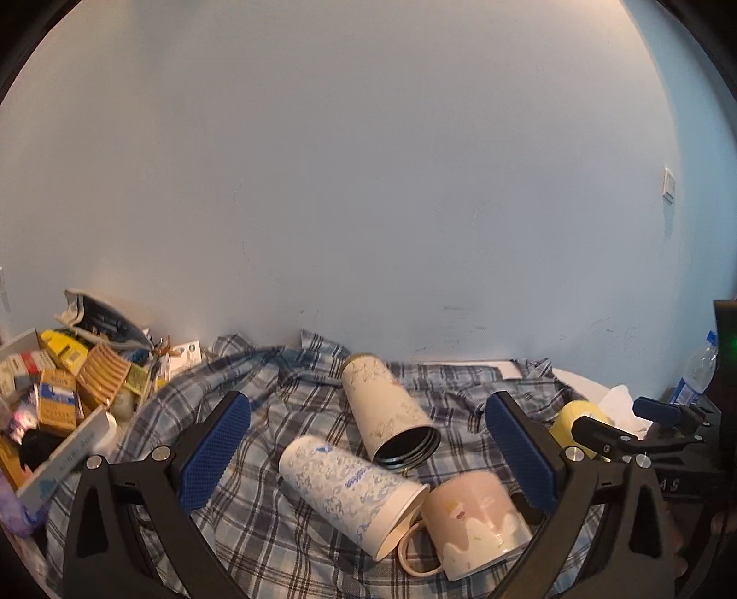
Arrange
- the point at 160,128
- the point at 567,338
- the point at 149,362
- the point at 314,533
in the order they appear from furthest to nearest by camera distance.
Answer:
1. the point at 567,338
2. the point at 149,362
3. the point at 160,128
4. the point at 314,533

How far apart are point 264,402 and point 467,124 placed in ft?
1.670

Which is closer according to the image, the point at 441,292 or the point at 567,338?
the point at 441,292

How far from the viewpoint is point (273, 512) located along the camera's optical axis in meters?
0.220

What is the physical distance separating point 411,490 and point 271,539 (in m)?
0.150

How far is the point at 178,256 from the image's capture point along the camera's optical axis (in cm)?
38.9

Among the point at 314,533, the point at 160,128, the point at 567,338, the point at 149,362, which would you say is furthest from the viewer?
the point at 567,338

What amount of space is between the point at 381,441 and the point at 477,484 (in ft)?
0.351

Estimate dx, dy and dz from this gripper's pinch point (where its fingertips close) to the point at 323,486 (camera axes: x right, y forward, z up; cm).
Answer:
(-3.9, 7.9, -11.8)

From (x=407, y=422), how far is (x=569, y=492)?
236 mm

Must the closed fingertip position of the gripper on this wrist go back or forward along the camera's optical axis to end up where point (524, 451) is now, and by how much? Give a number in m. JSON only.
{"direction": "back", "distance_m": 0.057}

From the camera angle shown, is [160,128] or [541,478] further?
[160,128]

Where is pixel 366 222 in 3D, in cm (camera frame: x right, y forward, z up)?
(-0.2, 40.6, 13.1)

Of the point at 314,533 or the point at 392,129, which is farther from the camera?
the point at 392,129

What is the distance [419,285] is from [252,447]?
346mm

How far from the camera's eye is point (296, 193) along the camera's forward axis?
37.5 centimetres

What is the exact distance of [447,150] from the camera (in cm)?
36.5

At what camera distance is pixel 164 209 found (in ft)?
1.153

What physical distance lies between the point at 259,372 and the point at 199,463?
35.6 centimetres

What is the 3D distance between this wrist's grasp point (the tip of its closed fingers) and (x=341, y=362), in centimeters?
32.7

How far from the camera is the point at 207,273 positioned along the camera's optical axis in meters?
0.409

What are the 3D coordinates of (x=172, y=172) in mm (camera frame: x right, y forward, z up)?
(-309, 327, 219)

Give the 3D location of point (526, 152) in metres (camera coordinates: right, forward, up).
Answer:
(0.269, 0.368, 0.268)

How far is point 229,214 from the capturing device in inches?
14.75

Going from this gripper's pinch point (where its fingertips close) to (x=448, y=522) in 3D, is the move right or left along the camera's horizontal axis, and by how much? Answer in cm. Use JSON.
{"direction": "right", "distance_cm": 6.7}

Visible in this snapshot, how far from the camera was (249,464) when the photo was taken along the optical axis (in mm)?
264

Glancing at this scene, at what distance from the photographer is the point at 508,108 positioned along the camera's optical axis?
33.2 cm
